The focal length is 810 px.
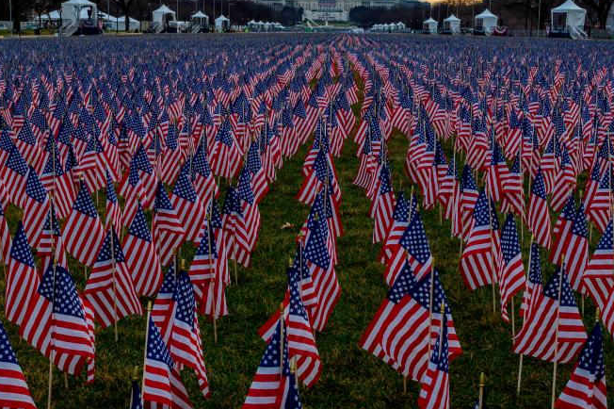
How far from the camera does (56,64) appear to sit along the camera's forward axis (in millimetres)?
28801

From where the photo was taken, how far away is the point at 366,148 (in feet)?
42.7

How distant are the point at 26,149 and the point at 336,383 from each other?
8.50 meters

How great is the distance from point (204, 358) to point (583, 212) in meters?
4.05

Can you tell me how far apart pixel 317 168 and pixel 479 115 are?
17.7ft

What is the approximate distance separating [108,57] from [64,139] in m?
21.2

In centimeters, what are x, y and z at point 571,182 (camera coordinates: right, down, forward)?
(341, -29, 1034)

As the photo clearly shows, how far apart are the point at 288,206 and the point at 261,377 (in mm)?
7425

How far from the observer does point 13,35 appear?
6875 cm

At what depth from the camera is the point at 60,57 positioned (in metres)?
33.1

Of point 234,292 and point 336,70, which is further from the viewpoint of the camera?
point 336,70

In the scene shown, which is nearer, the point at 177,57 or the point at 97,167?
the point at 97,167

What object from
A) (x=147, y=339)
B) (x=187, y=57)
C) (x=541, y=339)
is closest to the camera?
(x=147, y=339)

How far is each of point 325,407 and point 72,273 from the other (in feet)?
13.1

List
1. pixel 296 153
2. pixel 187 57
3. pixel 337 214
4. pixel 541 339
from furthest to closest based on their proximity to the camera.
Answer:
pixel 187 57 → pixel 296 153 → pixel 337 214 → pixel 541 339

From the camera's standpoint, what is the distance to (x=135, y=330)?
24.1ft

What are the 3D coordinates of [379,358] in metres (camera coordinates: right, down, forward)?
(0.57, 1.21, 6.37)

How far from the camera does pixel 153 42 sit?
164 feet

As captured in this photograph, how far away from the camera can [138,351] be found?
6909 millimetres

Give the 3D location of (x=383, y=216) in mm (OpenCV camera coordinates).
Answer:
(907, 138, 9528)

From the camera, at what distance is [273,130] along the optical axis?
15.1 m

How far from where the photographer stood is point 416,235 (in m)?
6.73

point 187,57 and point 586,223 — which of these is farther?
point 187,57
